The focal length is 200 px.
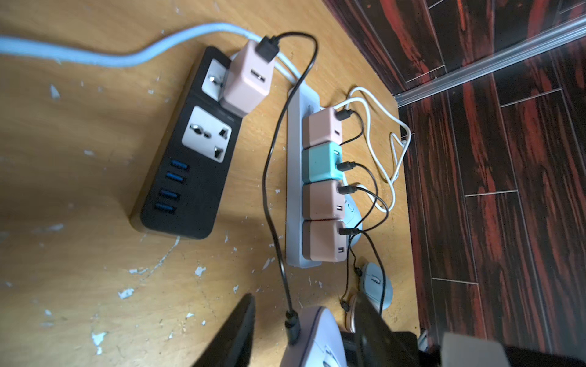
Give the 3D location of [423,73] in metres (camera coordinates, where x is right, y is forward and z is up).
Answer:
(0.388, 0.650, 0.333)

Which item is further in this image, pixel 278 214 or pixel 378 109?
pixel 378 109

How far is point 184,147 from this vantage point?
0.156 m

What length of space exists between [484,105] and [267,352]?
0.805m

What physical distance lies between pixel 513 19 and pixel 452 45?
0.117 metres

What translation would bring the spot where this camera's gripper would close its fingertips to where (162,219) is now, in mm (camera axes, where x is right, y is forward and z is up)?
(-94, 44, 29)

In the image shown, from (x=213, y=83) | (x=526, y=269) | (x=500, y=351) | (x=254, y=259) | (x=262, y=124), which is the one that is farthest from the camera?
(x=526, y=269)

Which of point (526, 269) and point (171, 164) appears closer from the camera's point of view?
point (171, 164)

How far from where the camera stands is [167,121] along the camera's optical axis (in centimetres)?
17.8

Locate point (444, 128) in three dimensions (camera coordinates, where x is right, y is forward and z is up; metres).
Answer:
(0.471, 0.672, 0.174)

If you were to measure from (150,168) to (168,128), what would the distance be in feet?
0.109

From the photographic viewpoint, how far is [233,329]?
7.4cm

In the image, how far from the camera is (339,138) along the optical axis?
0.823 ft

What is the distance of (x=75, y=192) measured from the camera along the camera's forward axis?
0.133 meters

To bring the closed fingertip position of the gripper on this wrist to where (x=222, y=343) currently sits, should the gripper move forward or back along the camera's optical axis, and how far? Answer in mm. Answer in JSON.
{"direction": "back", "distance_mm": 27}

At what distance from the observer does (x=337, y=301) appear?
32.3cm

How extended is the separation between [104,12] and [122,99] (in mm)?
62

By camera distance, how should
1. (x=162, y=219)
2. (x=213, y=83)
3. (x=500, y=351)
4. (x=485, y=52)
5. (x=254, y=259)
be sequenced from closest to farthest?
(x=500, y=351)
(x=162, y=219)
(x=213, y=83)
(x=254, y=259)
(x=485, y=52)

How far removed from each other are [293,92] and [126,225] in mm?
236

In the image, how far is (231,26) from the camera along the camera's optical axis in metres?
0.229

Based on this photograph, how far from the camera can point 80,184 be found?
0.135 meters

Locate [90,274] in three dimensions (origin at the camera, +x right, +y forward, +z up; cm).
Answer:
(-13.6, 13.3, -5.4)

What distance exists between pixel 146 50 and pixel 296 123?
0.537 feet

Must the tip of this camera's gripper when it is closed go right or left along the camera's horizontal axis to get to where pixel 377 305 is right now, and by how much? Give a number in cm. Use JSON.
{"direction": "right", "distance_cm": 13.6}

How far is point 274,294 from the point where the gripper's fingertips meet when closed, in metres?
0.161

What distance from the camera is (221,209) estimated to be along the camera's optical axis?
204 mm
